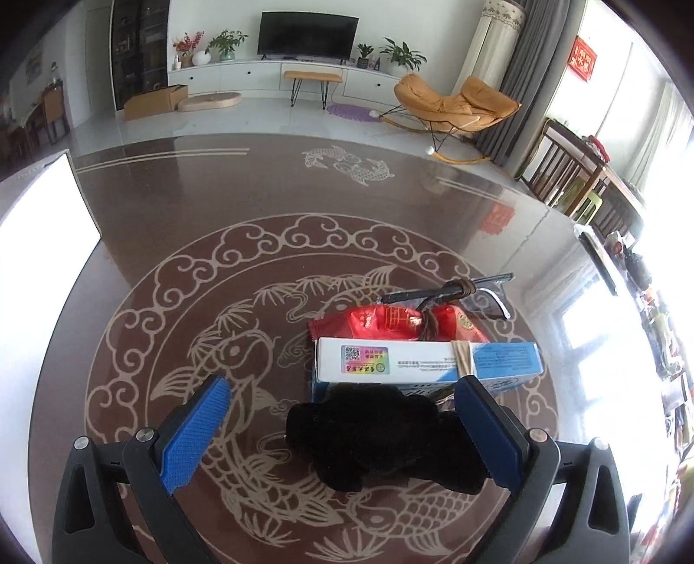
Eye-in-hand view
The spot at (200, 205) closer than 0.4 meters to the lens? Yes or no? Yes.
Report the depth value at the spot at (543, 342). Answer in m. 0.198 meters.
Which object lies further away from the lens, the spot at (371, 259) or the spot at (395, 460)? The spot at (371, 259).
